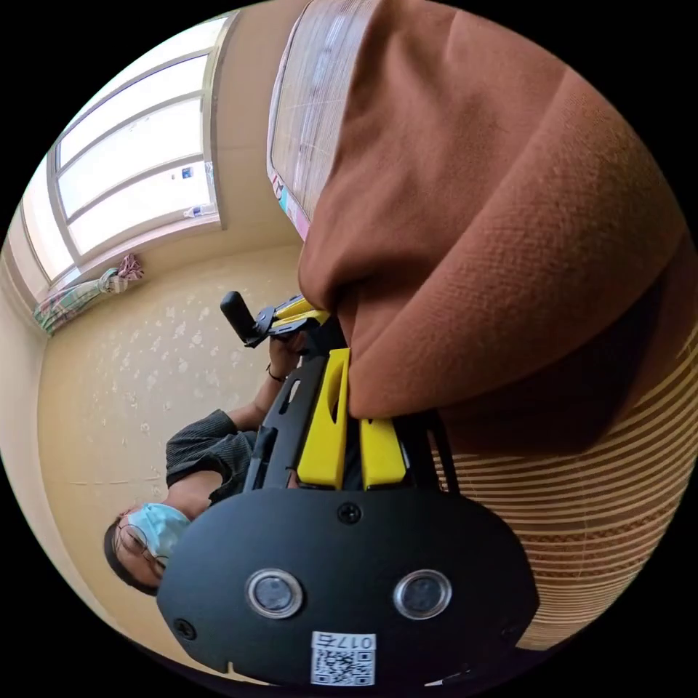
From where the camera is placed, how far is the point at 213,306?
3.826 ft

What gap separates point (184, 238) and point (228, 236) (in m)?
0.354

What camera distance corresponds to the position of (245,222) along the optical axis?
47.09 inches

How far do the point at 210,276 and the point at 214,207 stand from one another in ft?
1.751

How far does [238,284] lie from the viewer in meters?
1.279

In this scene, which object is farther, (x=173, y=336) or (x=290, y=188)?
(x=173, y=336)

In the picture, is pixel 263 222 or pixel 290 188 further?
pixel 263 222

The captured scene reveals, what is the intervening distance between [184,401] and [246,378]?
397 millimetres

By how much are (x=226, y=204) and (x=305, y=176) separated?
1.225 meters

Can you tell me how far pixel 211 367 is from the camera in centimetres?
99.4

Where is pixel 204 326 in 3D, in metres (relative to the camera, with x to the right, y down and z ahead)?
(-0.895, -0.194, 1.096)

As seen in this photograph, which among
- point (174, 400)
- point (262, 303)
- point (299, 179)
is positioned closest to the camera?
point (299, 179)

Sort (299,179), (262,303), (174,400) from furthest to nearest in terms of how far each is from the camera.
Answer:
(262,303)
(174,400)
(299,179)

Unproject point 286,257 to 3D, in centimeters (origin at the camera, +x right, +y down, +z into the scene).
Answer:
(-48.0, -80.1, 148.6)

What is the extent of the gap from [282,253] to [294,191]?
4.164 ft

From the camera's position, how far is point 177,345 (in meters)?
1.004

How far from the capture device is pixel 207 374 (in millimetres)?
972

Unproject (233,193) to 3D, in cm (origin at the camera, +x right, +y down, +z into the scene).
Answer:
(-75.0, -109.1, 96.1)

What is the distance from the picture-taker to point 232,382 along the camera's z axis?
97.8 cm

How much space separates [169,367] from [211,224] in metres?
1.030

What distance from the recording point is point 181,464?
374 mm

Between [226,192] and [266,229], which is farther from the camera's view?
[266,229]

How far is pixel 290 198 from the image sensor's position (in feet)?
1.378
